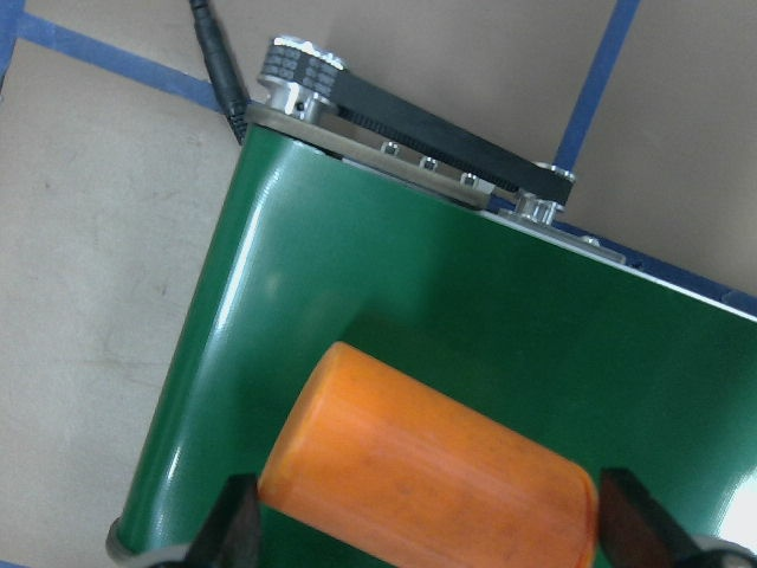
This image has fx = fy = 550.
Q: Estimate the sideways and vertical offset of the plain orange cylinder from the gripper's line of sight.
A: left by 1.3 centimetres / up by 1.6 centimetres
